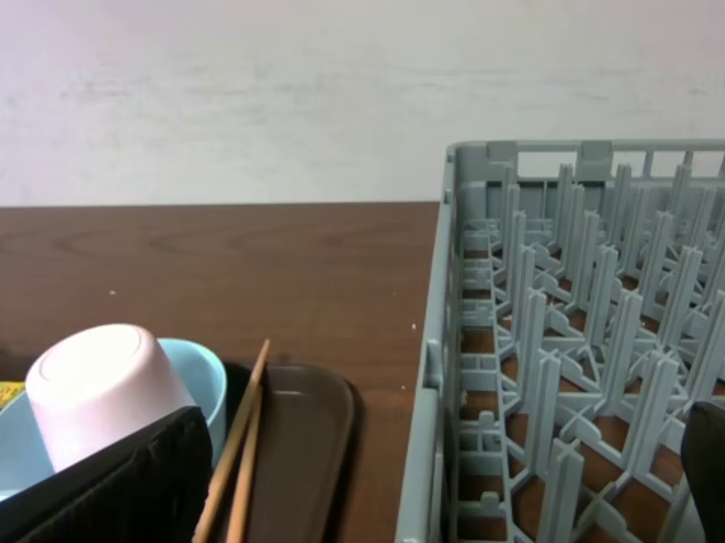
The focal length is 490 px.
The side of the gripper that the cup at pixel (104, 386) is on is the left.
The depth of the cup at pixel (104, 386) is 23 centimetres.
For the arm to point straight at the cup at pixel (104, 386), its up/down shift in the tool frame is 7 centimetres down.
